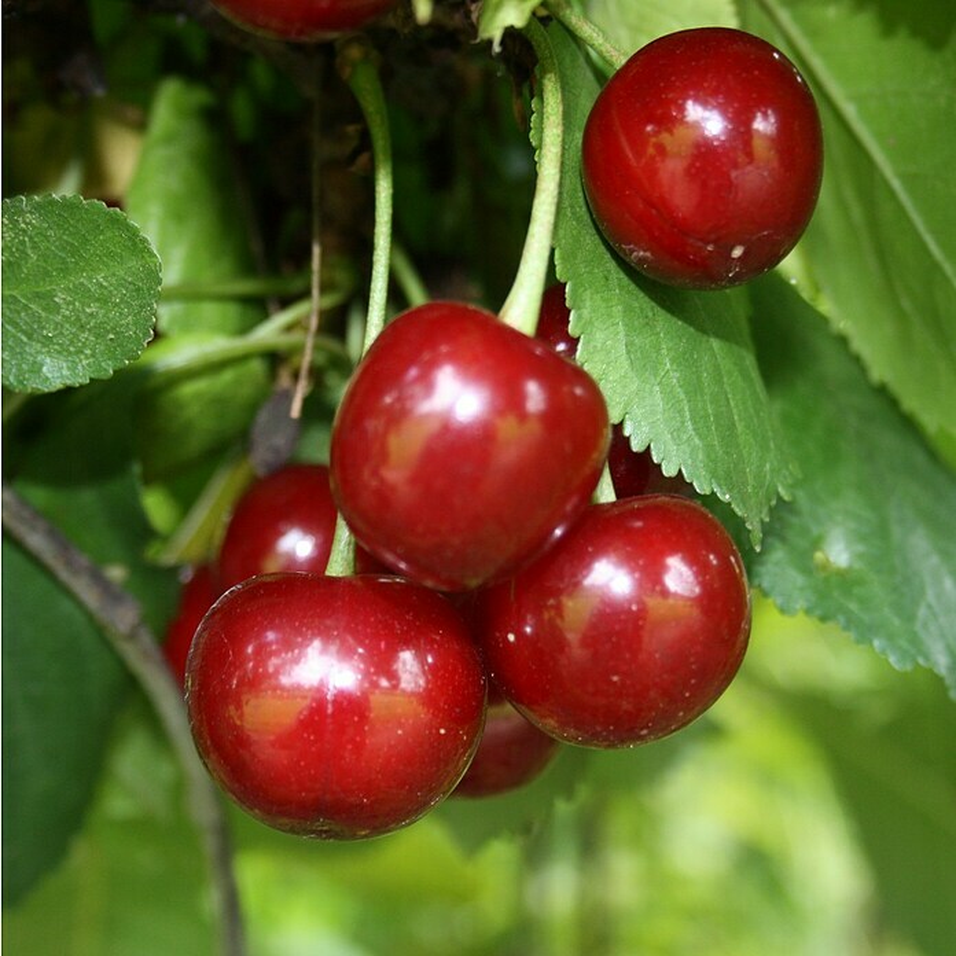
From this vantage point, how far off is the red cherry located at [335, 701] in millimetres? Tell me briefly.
It's 137 mm away.
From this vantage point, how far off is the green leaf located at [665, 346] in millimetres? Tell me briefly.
It's 150 mm away.
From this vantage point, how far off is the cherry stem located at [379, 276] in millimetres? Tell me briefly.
It's 146 mm away.
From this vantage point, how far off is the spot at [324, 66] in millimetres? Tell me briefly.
It's 173 mm away.
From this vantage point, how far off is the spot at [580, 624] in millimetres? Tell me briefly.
It's 137 mm away.
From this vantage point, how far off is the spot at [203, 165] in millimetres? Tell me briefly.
It's 196 mm away.
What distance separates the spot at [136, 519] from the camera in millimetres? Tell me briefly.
197 mm from the camera.
